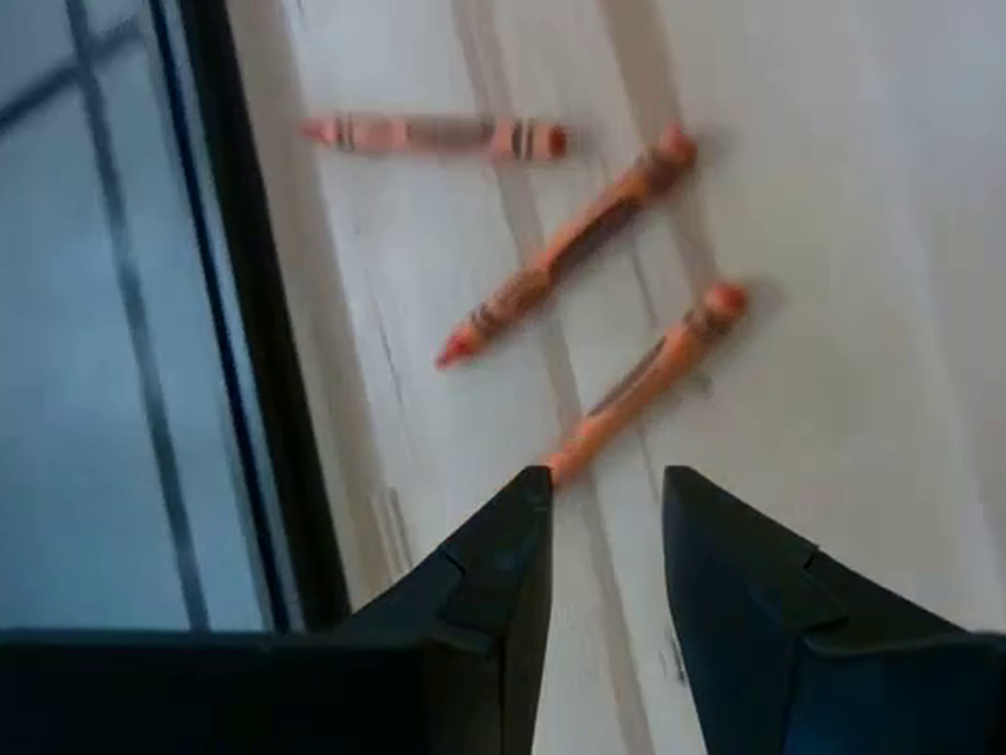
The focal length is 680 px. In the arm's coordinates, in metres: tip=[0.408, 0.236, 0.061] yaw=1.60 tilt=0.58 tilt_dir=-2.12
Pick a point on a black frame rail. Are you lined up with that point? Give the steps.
Black frame rail: at (244, 313)
Spot straight below the gripper: (719, 451)
Gap right in the image ≈ -0.147 m
Gap up in the image ≈ 0.037 m
Image right, in the arm's axes = (cos(yaw), sin(yaw)) = (cos(1.60), sin(1.60)) = (-0.029, 1.000)
Image up, in the arm's axes = (-sin(yaw), cos(yaw)) = (-1.000, -0.029)
Move = gap right × image right + gap up × image up = -0.147 × (-0.029, 1.000) + 0.037 × (-1.000, -0.029) = (-0.033, -0.148) m
New position = tip + move = (0.408, 0.236) + (-0.033, -0.148) = (0.375, 0.088) m
Length of the move = √((-0.033)² + (-0.148)²) = 0.152 m
Lined up (within 0.02 m)? 0.152 ≥ 0.02, so no
